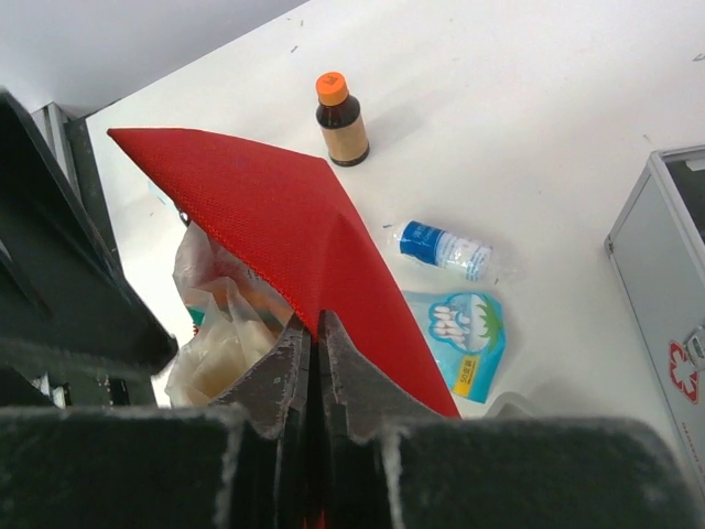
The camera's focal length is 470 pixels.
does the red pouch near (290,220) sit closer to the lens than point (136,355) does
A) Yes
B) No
B)
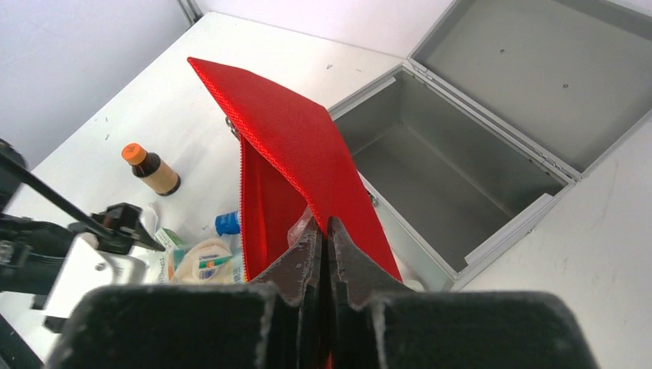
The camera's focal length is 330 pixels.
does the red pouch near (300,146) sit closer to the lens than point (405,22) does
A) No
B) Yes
B)
